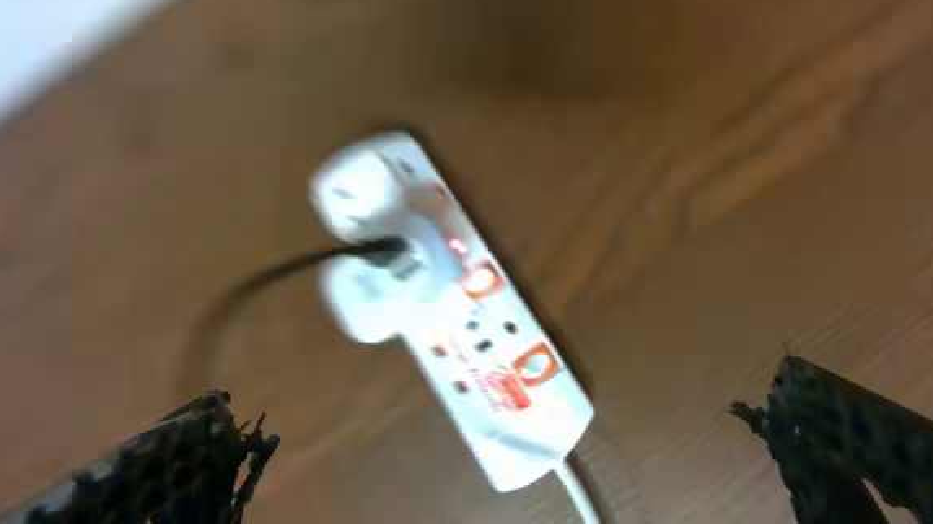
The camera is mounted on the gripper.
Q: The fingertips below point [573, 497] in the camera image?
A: no
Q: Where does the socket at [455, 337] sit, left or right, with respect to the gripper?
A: left
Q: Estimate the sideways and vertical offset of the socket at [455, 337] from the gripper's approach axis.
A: left: 1.7 cm, then down: 10.1 cm
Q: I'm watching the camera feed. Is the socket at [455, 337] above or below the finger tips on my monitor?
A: above
